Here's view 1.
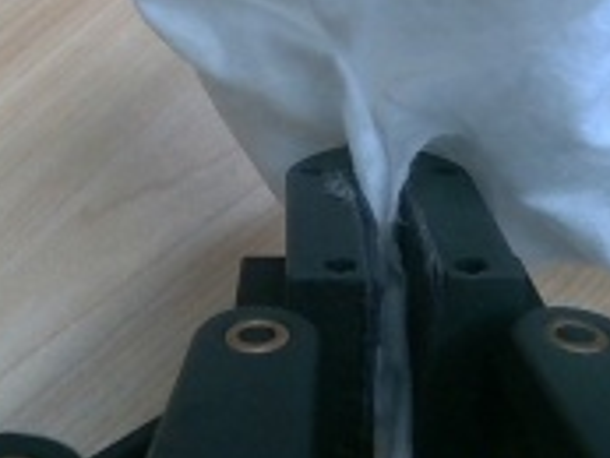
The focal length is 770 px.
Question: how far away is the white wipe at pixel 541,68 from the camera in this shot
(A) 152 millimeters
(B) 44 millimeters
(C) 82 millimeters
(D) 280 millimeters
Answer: (C)

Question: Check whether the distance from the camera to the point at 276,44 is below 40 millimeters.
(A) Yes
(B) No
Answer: (B)

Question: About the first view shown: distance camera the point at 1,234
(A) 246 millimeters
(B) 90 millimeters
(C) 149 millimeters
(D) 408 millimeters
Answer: (C)

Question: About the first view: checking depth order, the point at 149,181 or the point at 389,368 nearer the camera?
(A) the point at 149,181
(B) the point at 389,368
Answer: (B)

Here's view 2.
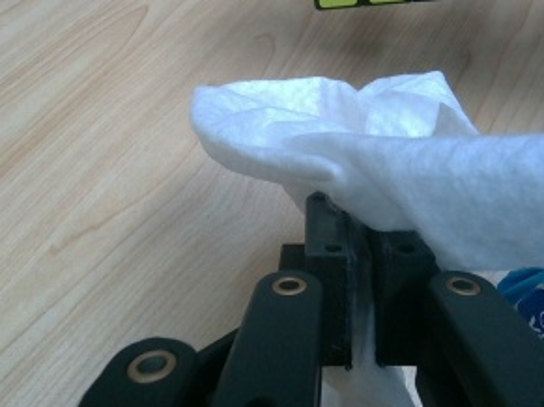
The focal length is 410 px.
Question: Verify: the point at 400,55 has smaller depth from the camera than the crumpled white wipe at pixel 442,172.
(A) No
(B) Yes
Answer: (A)

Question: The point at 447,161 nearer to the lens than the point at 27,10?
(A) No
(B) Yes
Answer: (B)

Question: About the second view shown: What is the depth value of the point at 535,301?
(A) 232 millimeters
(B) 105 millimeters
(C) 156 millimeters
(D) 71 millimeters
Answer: (B)

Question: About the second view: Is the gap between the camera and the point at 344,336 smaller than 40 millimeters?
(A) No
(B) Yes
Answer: (A)

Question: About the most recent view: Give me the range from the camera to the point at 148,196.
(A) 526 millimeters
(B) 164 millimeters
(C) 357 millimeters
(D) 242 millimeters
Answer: (B)

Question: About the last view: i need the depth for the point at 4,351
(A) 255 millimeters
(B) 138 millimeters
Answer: (B)

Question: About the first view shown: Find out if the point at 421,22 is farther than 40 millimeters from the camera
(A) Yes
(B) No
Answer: (A)

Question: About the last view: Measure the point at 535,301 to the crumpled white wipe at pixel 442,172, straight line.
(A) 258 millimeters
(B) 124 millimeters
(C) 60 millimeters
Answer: (C)

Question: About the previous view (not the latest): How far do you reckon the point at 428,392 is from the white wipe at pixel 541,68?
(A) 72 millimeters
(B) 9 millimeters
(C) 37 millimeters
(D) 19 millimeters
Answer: (C)

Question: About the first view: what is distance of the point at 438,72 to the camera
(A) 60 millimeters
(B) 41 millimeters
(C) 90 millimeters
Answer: (C)

